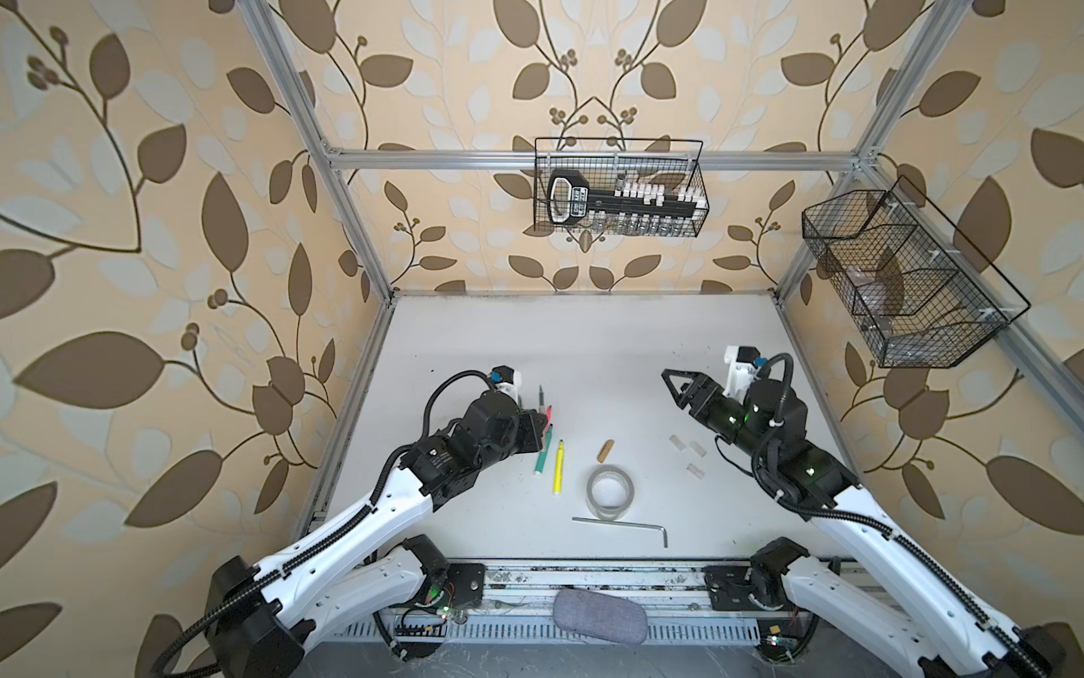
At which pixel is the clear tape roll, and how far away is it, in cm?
(611, 491), 86.3 cm
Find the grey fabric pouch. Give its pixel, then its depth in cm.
(593, 615), 69.4 cm
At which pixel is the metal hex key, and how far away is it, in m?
(624, 524), 0.823 m
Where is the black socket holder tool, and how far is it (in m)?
(571, 200), 0.853 m
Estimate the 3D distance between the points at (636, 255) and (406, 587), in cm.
93.7
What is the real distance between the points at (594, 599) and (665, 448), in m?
0.342
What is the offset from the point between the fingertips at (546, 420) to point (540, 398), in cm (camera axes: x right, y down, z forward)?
-1.1, -4.0, 1.5
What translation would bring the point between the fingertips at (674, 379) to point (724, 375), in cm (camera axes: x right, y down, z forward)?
5.5, -1.5, -8.3
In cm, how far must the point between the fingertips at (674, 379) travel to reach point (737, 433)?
15.8
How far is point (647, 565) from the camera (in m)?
0.780
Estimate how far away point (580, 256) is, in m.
1.161
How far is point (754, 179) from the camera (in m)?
0.981
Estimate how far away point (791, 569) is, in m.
0.633
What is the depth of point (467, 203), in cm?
103.3
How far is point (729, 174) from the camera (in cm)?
98.2
